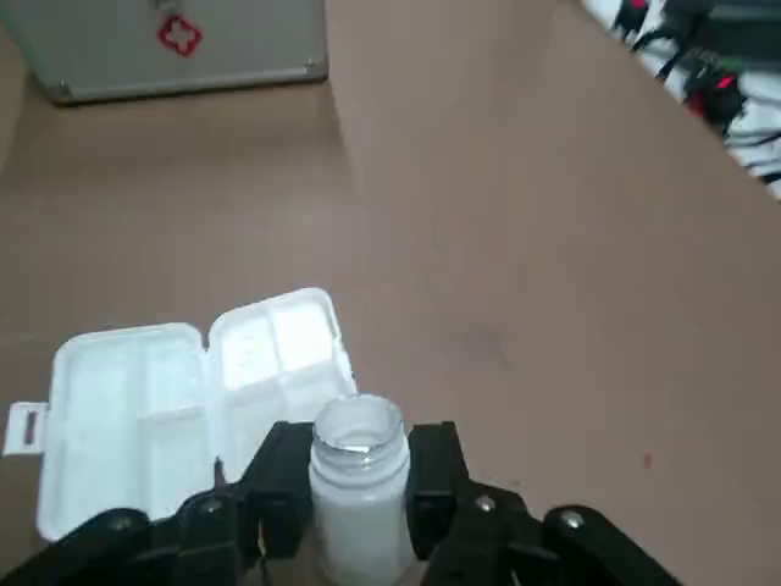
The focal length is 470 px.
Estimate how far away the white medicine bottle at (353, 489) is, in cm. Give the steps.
Physical span ≈ 2.3 cm
Opposite edges: (312, 491), (406, 488)
Apparent span = √((406 - 312)² + (491 - 488)²) = 94 px
Distance from the camera = focal length · physical span / apparent span = 470 · 2.3 / 94 = 11.5 cm
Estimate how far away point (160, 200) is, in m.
0.36
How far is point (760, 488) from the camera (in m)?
0.26
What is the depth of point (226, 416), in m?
0.25
